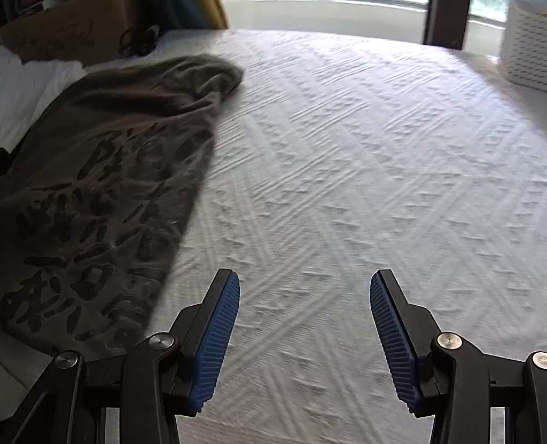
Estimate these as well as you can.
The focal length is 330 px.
depth gap point (226, 69) vs point (306, 269) (centimeters) = 13.4
point (87, 135) distance from viewpoint (centimeters) = 27.7
point (533, 82) distance from viewpoint (centimeters) = 32.3
distance camera to point (501, 57) (centimeters) = 35.2
closer to camera (point (354, 14) vs point (101, 82)) = point (101, 82)
point (87, 135)–point (306, 269) distance (centimeters) = 24.4
